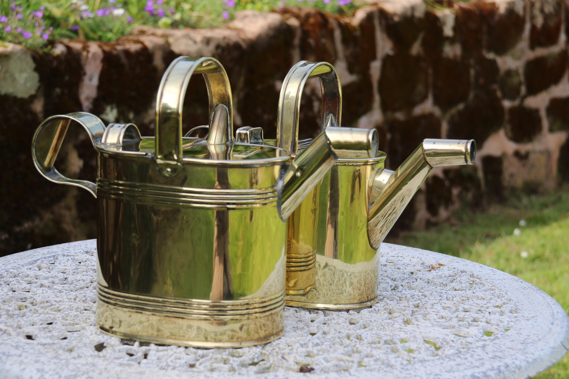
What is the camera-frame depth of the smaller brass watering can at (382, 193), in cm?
215.6
